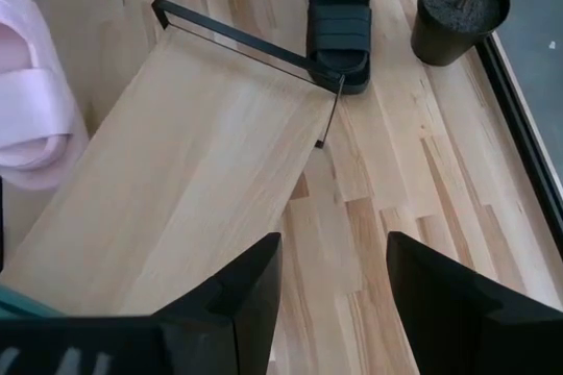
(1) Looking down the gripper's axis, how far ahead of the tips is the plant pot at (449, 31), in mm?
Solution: 391 mm forward.
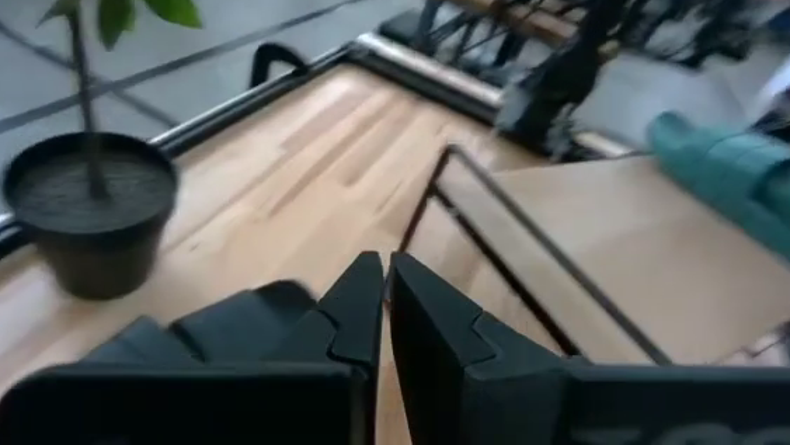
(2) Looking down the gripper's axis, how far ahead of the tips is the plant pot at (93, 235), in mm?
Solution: 182 mm forward.
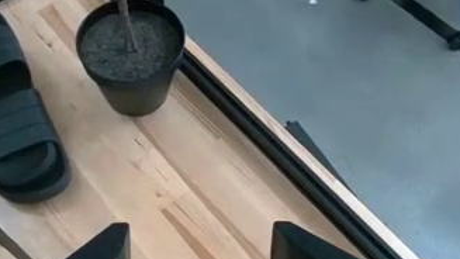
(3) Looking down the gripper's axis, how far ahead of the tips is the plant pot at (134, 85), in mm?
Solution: 397 mm forward.
